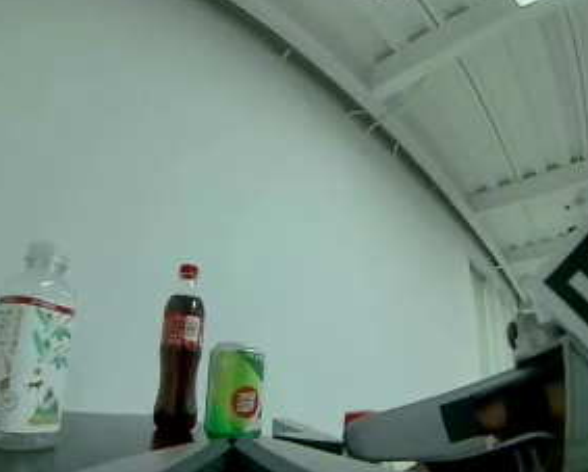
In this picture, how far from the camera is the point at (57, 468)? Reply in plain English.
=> Approximately 13.3 centimeters.
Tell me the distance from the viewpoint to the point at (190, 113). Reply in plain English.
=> It's about 105.6 centimeters away.
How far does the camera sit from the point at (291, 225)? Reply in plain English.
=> Around 126.2 centimeters.
